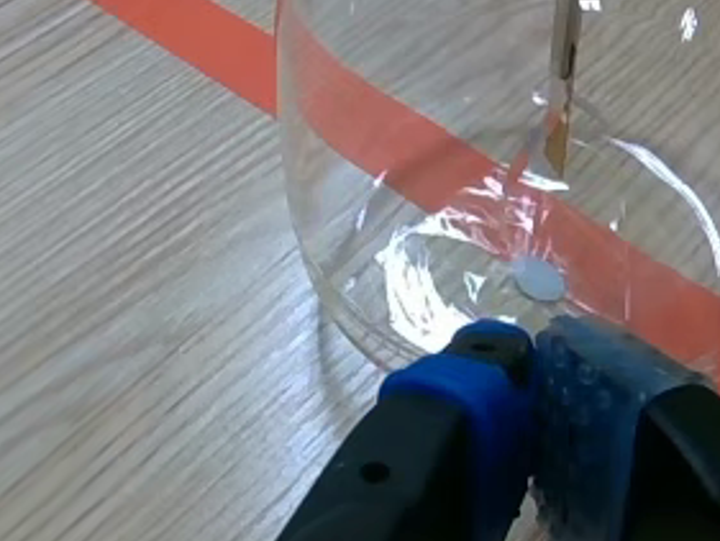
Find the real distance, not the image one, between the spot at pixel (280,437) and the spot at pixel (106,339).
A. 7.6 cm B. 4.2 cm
B. 4.2 cm
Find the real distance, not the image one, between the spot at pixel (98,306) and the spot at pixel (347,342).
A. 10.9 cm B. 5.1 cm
B. 5.1 cm
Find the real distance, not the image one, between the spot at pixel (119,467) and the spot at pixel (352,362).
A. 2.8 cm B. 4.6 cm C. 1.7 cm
B. 4.6 cm
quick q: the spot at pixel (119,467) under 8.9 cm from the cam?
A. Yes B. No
B. No
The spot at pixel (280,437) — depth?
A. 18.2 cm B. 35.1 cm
A. 18.2 cm
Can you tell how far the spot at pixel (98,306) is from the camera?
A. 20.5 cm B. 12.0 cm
A. 20.5 cm
